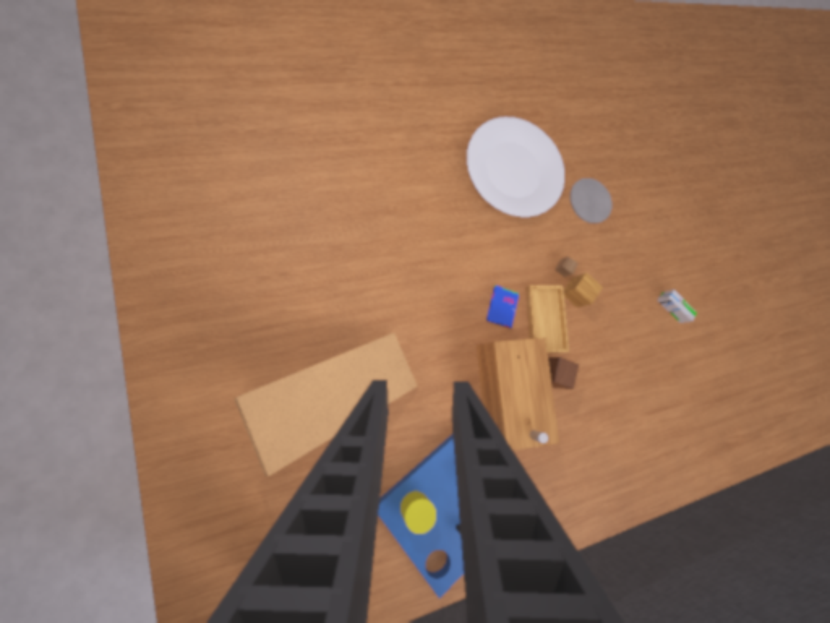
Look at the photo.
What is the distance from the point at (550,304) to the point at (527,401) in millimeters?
196 mm

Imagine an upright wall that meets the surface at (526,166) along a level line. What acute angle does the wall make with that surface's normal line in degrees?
0°

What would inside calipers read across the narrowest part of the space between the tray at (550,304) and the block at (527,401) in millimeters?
13 mm

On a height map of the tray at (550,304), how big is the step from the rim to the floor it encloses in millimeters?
10 mm

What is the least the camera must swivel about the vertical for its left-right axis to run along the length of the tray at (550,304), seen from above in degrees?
88°

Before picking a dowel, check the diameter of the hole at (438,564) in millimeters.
38 mm

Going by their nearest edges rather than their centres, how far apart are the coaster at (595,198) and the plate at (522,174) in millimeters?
29 mm

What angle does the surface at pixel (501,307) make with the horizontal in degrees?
1°

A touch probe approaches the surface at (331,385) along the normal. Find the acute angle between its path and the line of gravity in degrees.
30°

